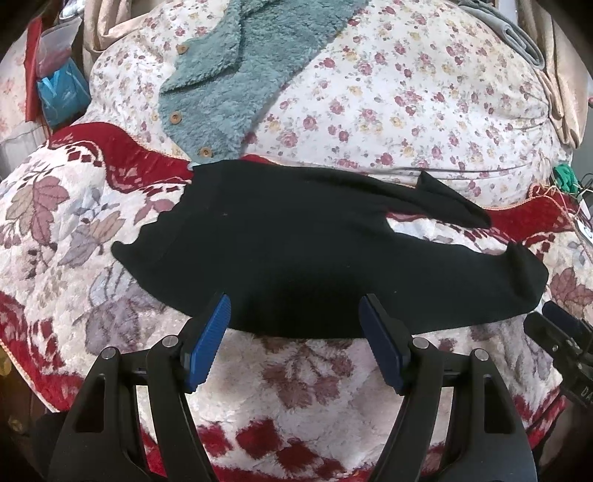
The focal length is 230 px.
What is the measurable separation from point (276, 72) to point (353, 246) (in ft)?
1.19

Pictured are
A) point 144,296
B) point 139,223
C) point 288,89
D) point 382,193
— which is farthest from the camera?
point 288,89

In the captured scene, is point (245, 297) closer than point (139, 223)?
Yes

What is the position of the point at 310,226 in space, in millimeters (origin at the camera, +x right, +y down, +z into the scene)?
(18, -17, 238)

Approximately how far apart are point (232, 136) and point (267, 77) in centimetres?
13.6

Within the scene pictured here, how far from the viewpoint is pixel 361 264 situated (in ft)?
0.68

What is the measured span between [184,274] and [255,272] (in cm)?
6.2

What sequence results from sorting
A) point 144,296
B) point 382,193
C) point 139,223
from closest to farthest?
1. point 144,296
2. point 139,223
3. point 382,193

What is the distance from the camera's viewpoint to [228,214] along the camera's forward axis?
0.24 m

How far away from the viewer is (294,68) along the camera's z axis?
0.35m

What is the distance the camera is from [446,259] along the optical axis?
224mm

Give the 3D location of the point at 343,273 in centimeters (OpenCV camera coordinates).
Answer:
(4.4, 2.7, 19.8)

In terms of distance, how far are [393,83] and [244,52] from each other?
31.2 cm

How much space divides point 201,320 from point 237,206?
18.5 centimetres

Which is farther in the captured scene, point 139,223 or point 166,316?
point 139,223

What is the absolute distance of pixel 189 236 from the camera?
7.99 inches

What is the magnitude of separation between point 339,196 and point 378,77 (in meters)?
0.30

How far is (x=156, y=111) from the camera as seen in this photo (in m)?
0.39

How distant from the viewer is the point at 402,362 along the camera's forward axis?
0.213ft

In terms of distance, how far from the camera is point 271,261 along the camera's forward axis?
0.20 metres

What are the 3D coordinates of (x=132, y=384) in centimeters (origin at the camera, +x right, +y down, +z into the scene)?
(-6.2, 5.5, 5.9)

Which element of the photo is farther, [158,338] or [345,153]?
[345,153]

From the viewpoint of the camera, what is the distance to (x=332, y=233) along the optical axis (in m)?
0.23
